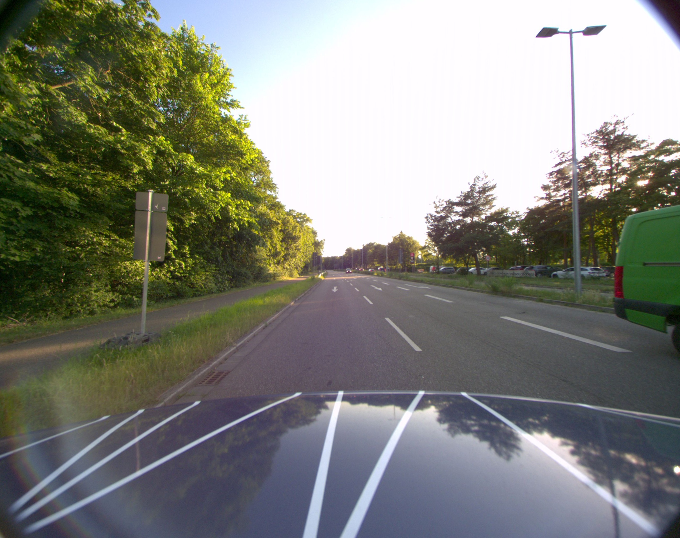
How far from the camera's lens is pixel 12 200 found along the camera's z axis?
5.74 meters

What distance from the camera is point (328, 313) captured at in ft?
29.7

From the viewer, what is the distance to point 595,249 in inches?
183

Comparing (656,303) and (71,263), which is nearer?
(656,303)

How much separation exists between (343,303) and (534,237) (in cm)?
5194

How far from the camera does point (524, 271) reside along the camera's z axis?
3075 centimetres

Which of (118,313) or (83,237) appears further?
(118,313)

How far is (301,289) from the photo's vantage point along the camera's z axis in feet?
55.4

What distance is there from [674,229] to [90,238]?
13.7 meters

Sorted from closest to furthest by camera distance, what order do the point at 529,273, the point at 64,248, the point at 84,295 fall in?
1. the point at 84,295
2. the point at 64,248
3. the point at 529,273

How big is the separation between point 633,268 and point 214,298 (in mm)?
14699

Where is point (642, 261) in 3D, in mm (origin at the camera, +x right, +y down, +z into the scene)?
(4972, -164, 3937)

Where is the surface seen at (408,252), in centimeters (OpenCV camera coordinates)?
(2129, -614, 7563)

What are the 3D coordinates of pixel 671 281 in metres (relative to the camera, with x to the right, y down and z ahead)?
(4.93, 0.15, 3.57)

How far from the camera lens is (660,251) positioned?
3728mm

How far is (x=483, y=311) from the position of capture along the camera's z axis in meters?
8.42

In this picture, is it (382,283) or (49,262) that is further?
(382,283)

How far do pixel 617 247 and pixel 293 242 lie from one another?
33.1m

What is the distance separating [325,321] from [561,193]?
184 ft

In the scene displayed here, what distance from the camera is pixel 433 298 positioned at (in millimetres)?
12308

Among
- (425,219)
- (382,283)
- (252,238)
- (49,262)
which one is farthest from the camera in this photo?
(425,219)

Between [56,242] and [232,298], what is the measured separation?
277 inches

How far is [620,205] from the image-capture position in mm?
31197
